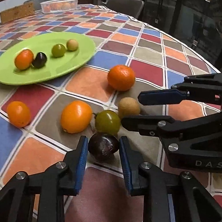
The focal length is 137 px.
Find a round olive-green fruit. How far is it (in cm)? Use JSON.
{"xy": [107, 121], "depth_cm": 13.5}
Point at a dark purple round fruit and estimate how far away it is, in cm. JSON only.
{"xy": [103, 147], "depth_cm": 11.5}
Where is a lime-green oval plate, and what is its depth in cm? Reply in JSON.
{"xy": [69, 67], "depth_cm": 20.2}
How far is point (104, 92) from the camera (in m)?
0.195
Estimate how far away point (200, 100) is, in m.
0.123
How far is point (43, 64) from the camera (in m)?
0.218
